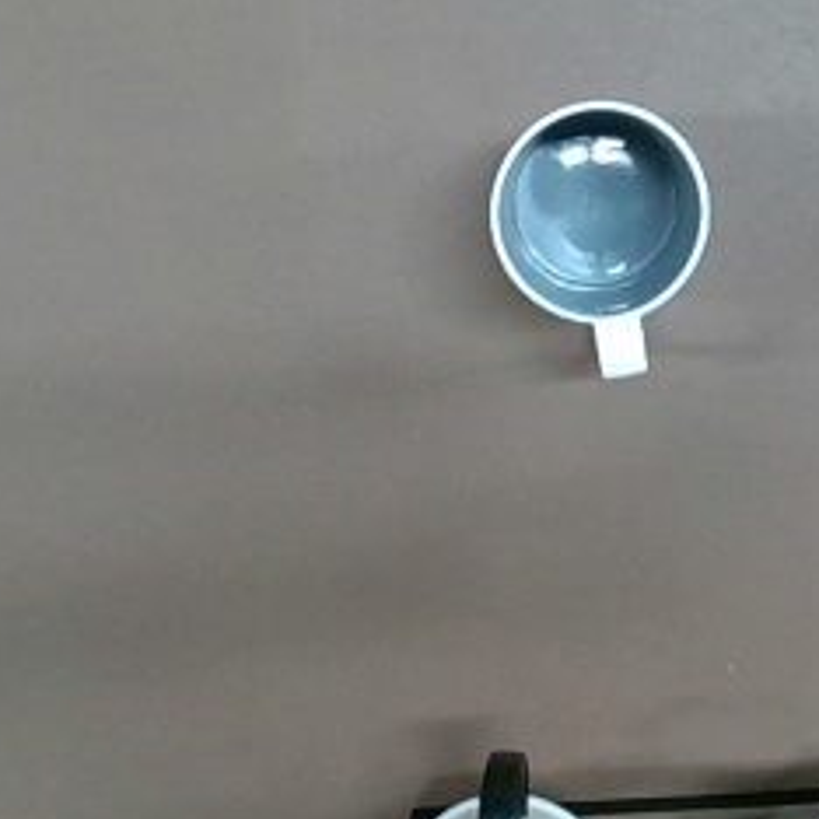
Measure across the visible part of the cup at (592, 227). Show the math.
Actual size ~ 8.6 cm
Edge pixels: (498, 182), (687, 274)
Size in the image = sqrt((687 - 498)**2 + (274 - 182)**2) = 210 px
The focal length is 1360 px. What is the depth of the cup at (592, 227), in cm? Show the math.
Distance from the camera = focal length * actual size / size in the image = 1360 * 8.6 / 210 = 55.7 cm
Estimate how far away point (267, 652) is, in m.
0.640
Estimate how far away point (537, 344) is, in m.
0.608
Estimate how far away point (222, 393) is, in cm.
61.6
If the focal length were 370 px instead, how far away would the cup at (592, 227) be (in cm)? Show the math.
Distance from the camera = focal length * actual size / size in the image = 370 * 8.6 / 210 = 15.2 cm
